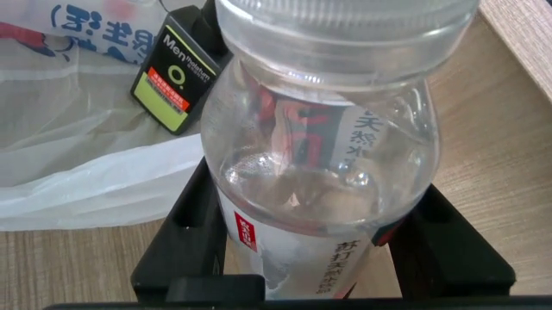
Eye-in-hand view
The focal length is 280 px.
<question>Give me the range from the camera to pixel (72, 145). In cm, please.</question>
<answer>20.6</answer>
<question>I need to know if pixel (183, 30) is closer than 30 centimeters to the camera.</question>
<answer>yes</answer>
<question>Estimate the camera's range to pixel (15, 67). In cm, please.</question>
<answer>19.6</answer>
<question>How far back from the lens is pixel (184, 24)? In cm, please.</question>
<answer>20.4</answer>
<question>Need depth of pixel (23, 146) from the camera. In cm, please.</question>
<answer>18.9</answer>
